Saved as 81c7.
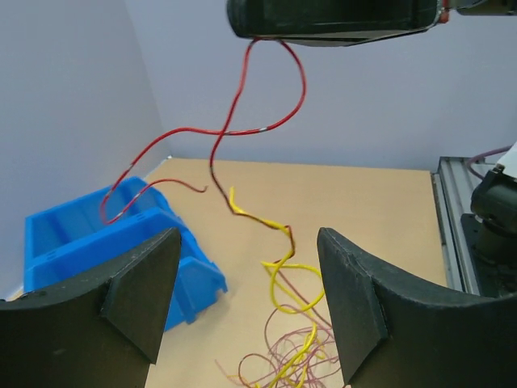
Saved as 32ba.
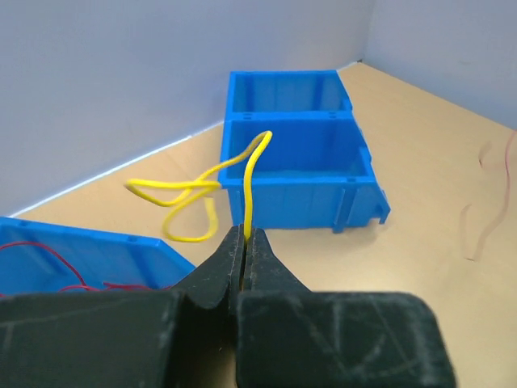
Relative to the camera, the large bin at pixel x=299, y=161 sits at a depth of 55.6 centimeters.
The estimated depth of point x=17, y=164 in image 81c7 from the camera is 55.7 centimeters.
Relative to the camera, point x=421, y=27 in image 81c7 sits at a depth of 14.0 centimeters.
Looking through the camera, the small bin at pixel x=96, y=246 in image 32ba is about 35.9 centimeters away.
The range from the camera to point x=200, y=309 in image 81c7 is 47.5 centimeters.
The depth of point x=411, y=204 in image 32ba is 52.1 centimeters.
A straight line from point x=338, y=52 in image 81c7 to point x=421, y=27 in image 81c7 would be 58.3 centimeters long.
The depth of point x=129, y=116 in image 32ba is 54.8 centimeters.
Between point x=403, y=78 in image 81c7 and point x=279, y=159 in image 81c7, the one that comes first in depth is point x=403, y=78 in image 81c7.
